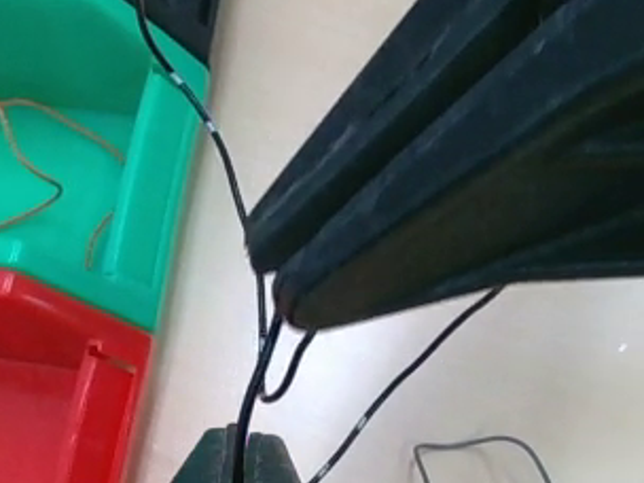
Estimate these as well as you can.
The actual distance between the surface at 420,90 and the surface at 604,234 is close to 3.2 centimeters.
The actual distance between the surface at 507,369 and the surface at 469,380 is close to 1.7 centimeters.
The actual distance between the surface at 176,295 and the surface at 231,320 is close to 2.6 centimeters.
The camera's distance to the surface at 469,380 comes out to 33.9 centimeters.
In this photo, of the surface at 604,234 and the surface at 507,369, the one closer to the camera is the surface at 604,234.
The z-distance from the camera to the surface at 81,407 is 28.2 centimeters.
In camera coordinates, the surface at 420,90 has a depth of 9.0 centimeters.
